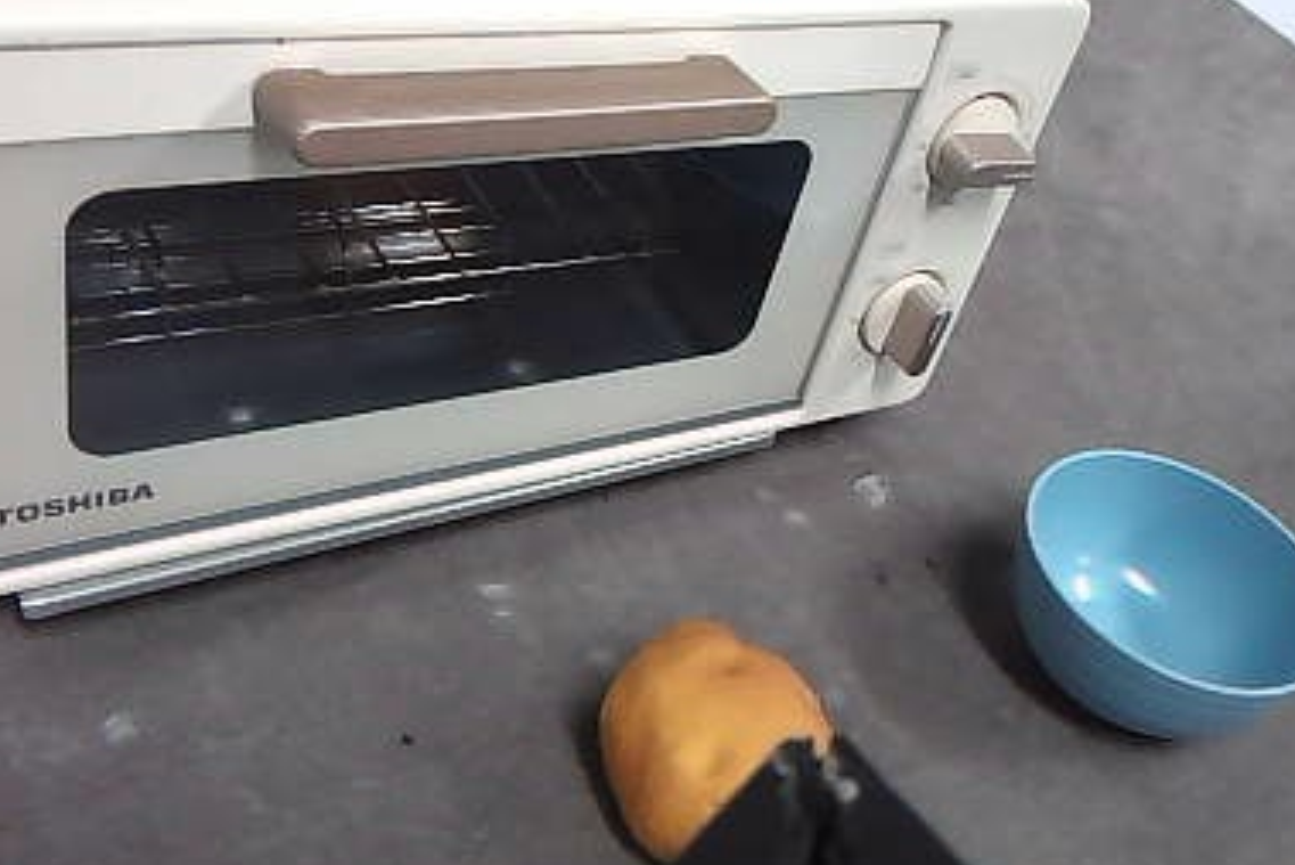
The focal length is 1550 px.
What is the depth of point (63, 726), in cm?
44.4
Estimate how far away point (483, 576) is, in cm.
53.3
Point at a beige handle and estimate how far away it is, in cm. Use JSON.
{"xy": [329, 117], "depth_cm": 35.8}
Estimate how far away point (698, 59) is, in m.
0.43
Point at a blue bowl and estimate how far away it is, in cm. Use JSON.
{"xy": [1173, 603], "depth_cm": 60.2}
